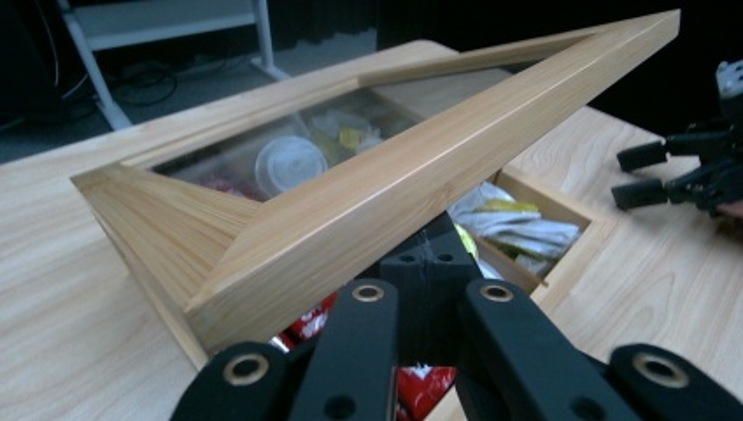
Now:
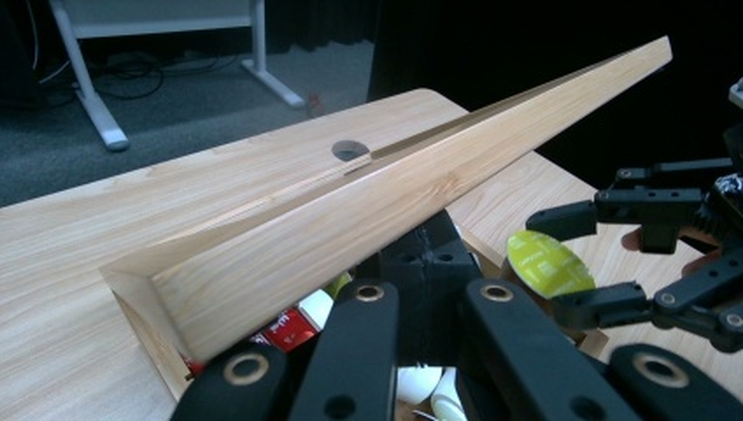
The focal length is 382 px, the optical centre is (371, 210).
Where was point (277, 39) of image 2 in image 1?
[284, 36]
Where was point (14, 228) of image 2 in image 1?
[12, 181]
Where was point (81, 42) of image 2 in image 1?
[97, 55]
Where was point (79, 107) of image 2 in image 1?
[100, 117]
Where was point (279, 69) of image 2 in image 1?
[287, 63]
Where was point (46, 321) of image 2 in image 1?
[40, 257]
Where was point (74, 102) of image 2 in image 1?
[95, 113]
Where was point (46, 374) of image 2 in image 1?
[39, 300]
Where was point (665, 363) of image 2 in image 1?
on the gripper
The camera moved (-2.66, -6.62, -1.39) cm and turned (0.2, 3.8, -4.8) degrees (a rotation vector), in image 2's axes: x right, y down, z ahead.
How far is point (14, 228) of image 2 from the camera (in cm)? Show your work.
Same point in image 1: (12, 181)
Lens distortion: small
Corrected for the turn = (12, 181) rotated by (-0.2, -3.8, 4.8) degrees = (-35, 147)
Disparity in y = 147 − 228 = -81 px
Pixels from centre = 147 − 210 = -63 px
Depth = (focal length × move down − pixels from centre × move ahead) ÷ disparity = (382 × (-6.62) − (-63) × (-1.39)) ÷ (-81) = (-2528.84 − 87.57) ÷ (-81) = -2616.41 ÷ (-81) = 32.3 cm
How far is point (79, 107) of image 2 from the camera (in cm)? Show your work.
Same point in image 1: (100, 117)
Lens distortion: small
Corrected for the turn = (100, 117) rotated by (-0.2, -3.8, 4.8) degrees = (70, 89)
Disparity in y = 89 − 107 = -18 px
Pixels from centre = 89 − 210 = -121 px
Depth = (focal length × move down − pixels from centre × move ahead) ÷ disparity = (382 × (-6.62) − (-121) × (-1.39)) ÷ (-18) = (-2528.84 − 168.19) ÷ (-18) = -2697.03 ÷ (-18) = 149.8 cm
